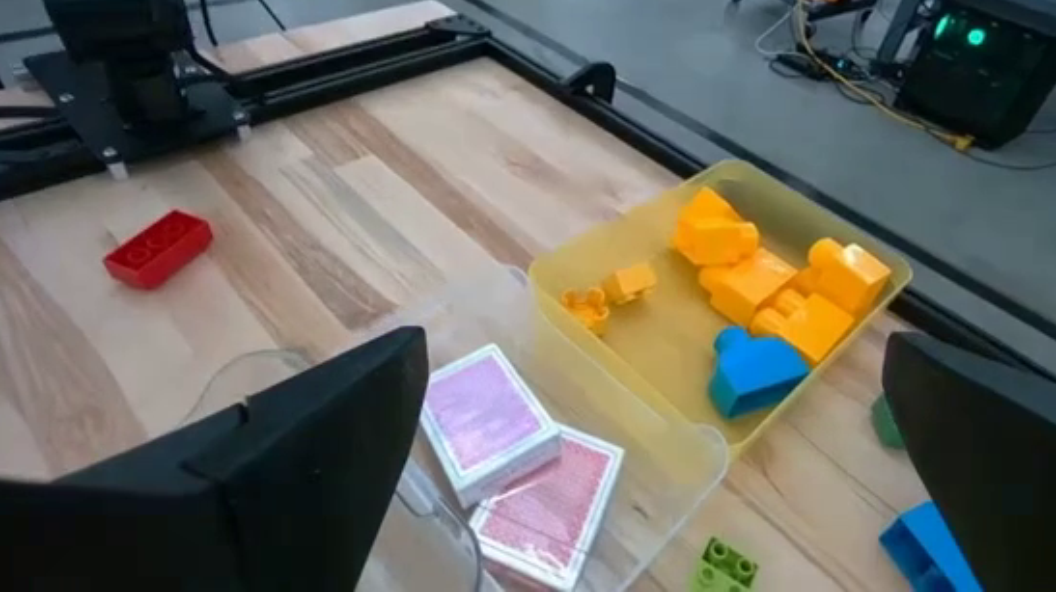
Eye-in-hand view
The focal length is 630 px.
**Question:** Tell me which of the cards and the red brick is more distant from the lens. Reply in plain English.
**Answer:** The red brick is the farther one.

